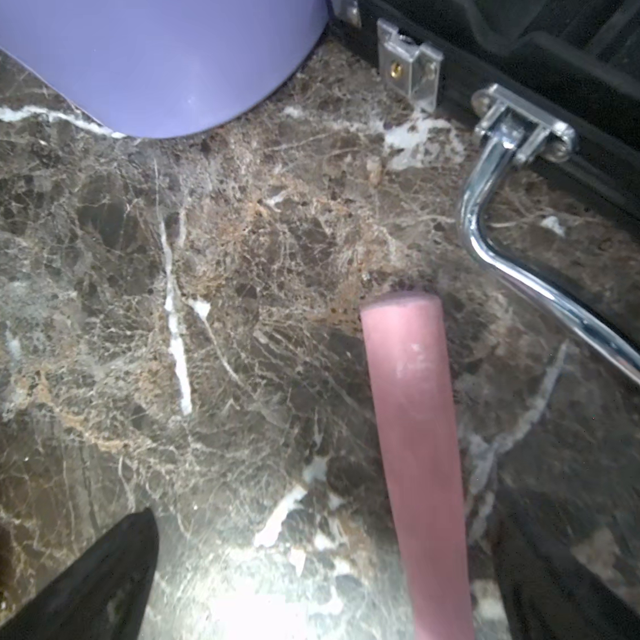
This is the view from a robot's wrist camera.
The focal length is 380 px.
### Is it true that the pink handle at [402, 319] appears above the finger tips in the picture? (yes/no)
yes

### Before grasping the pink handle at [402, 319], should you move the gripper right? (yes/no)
yes

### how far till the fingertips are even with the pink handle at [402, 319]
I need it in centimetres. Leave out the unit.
3.6

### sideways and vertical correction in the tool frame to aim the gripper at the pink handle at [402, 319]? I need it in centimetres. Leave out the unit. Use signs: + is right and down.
[2.3, -3.6]

